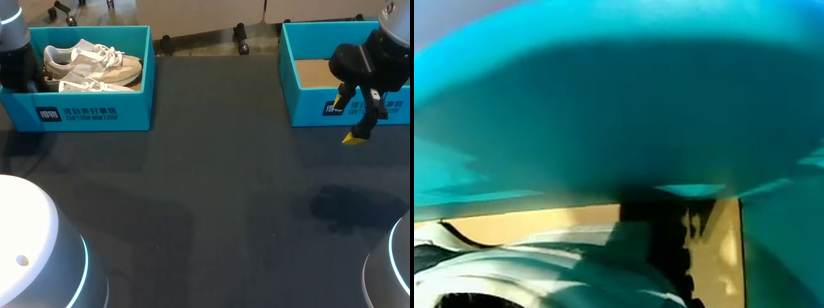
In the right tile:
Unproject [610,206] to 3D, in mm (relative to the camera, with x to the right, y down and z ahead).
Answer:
(-5, 29, 149)

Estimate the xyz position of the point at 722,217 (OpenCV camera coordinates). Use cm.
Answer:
(5.8, 3.5, 14.0)

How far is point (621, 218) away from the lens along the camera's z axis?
14.8cm

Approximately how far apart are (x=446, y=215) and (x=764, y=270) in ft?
0.66

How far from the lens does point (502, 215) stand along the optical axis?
16.4 centimetres

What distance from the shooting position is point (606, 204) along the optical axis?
148mm

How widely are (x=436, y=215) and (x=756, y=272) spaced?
0.21m

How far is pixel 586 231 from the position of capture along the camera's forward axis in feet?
0.47

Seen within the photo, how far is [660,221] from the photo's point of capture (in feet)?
0.47

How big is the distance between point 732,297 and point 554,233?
111 mm

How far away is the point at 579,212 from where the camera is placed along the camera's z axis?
0.501 ft

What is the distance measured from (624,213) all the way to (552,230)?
0.147 feet

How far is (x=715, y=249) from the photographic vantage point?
5.37 inches

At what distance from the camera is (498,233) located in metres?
0.16

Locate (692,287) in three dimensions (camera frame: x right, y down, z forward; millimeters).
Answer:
(40, 74, 132)

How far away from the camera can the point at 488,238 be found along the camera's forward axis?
6.35 inches

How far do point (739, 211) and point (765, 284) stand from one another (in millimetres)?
48
